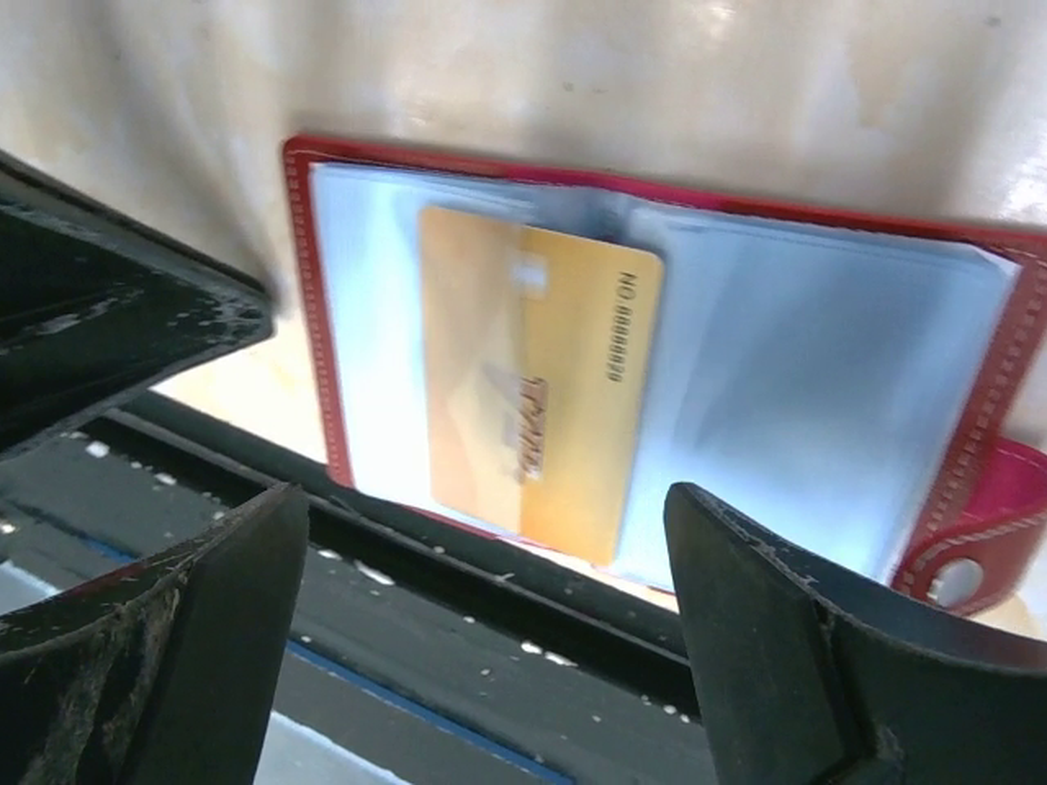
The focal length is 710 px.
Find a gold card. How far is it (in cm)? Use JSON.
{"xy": [540, 298], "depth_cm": 15.1}
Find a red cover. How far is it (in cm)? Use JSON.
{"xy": [1002, 483], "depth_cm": 13.5}
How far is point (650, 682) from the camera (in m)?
0.219
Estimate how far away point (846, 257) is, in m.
0.124
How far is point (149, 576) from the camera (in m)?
0.092
